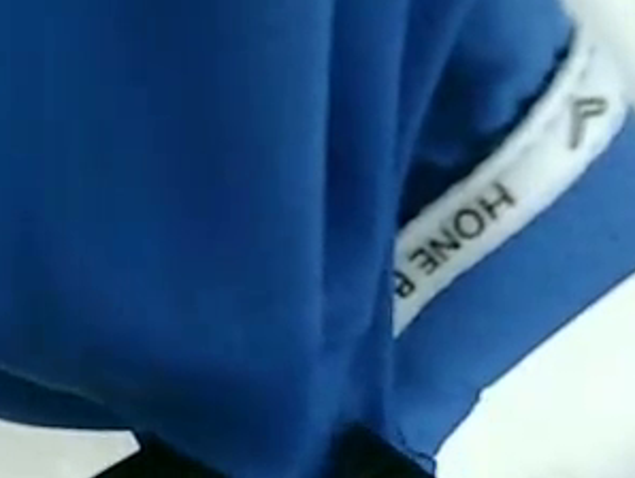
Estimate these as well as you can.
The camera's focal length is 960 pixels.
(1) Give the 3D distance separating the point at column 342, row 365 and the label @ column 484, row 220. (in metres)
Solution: approx 0.026 metres
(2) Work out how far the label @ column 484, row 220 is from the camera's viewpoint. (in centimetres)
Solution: 11.2 centimetres, roughly.
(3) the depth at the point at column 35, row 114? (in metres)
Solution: Maybe 0.116 metres.
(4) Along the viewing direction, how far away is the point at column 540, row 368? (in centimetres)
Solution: Approximately 13.1 centimetres.
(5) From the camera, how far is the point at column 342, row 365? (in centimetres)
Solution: I'd estimate 12.2 centimetres.
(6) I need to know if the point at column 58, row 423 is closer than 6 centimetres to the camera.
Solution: no
